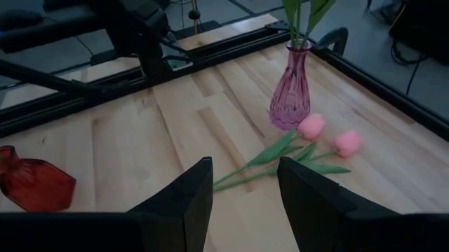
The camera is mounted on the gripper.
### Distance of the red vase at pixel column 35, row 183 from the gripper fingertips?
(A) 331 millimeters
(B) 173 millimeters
(A) 331 millimeters

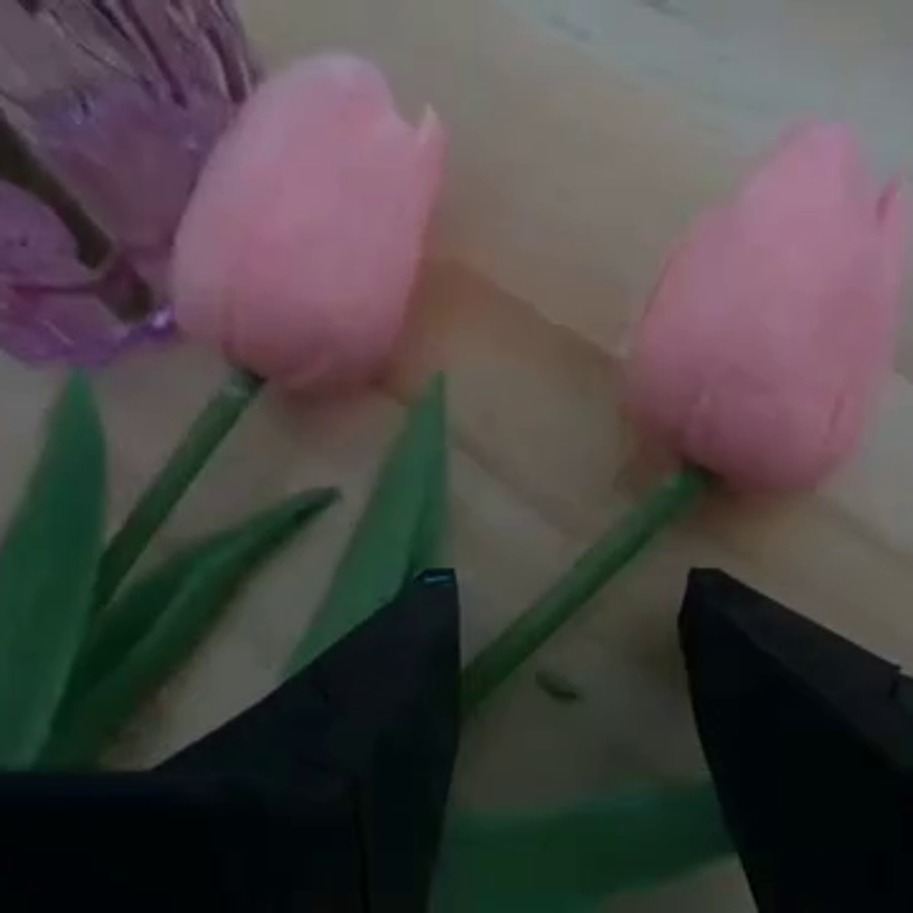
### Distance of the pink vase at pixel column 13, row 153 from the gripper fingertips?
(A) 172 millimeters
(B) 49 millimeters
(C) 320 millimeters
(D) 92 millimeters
(D) 92 millimeters

